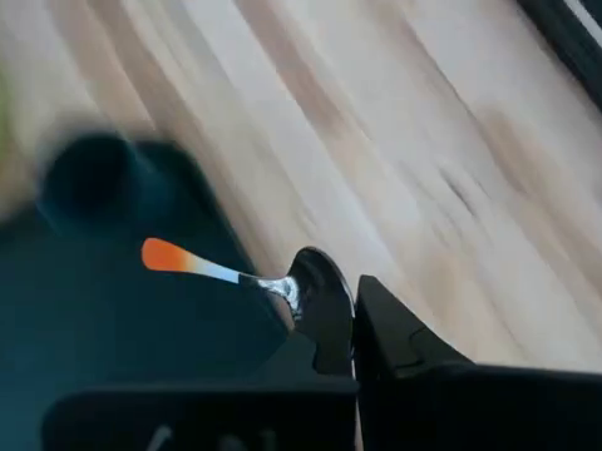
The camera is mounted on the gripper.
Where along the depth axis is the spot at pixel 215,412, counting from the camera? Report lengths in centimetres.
3.3 cm.
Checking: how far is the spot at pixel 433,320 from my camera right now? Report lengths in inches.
14.1 in.
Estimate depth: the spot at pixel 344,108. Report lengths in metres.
0.390 m.
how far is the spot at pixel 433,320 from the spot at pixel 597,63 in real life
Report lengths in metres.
0.270 m.
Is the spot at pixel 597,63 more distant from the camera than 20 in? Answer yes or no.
No.
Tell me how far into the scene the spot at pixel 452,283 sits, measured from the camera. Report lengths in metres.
0.360 m.
